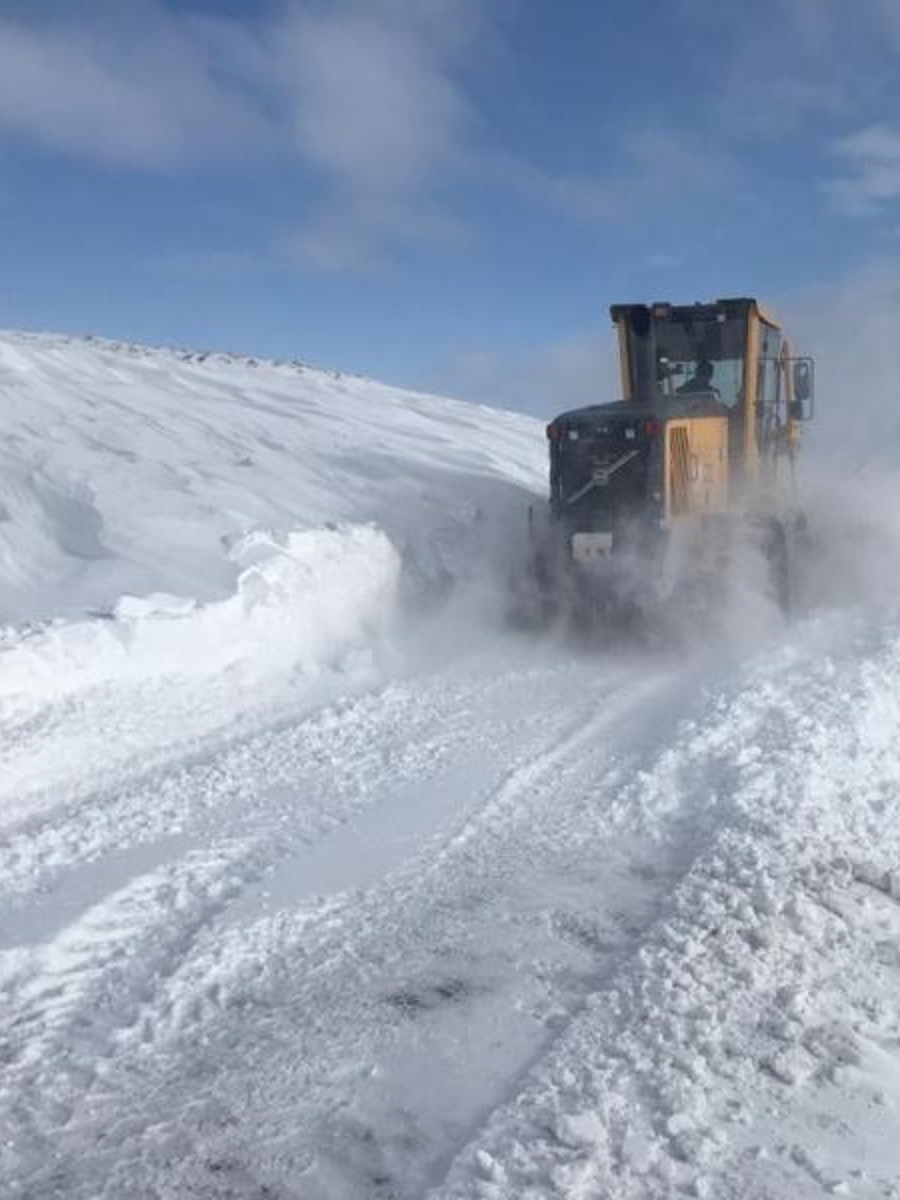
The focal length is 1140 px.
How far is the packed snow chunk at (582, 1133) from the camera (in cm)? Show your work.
Opposite edges: (553, 1130), (606, 1130)
True size ≈ 16.3 cm
Size in the image = 606 - 553 = 53 px
Distance from the camera = focal length × true size / size in the image = 1140 × 16.3 / 53 = 350.6 cm
